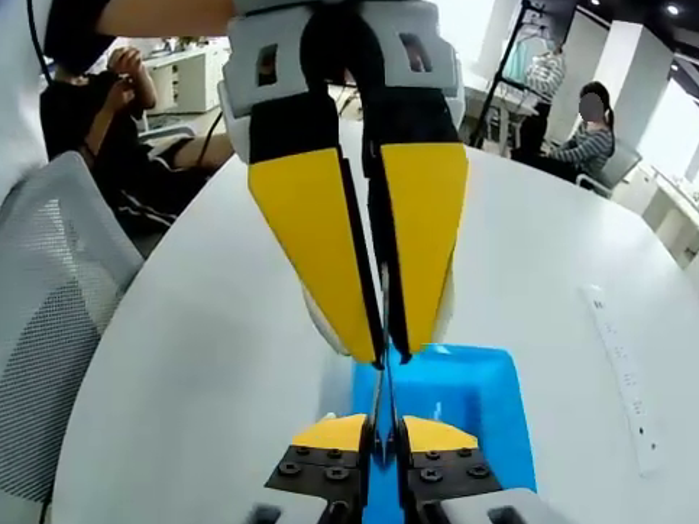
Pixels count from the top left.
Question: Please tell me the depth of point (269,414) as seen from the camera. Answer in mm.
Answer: Approximately 204 mm

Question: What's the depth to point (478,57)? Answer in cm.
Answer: Approximately 312 cm

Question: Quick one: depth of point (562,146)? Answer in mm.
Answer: Approximately 1578 mm

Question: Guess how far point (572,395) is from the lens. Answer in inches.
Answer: Approximately 9 in

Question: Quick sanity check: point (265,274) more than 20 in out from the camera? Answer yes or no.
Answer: No

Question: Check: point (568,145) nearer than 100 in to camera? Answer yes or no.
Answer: Yes

